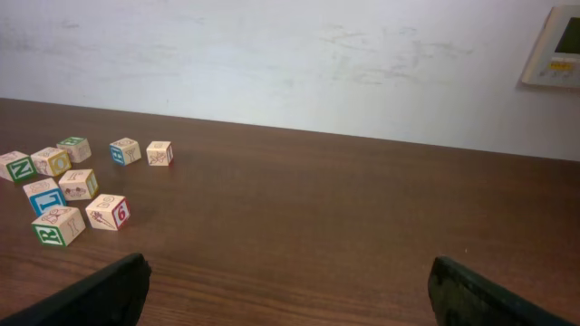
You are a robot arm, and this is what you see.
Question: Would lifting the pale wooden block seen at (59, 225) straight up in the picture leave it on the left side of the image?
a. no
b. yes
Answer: b

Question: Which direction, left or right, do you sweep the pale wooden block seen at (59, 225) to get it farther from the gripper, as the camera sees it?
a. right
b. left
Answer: b

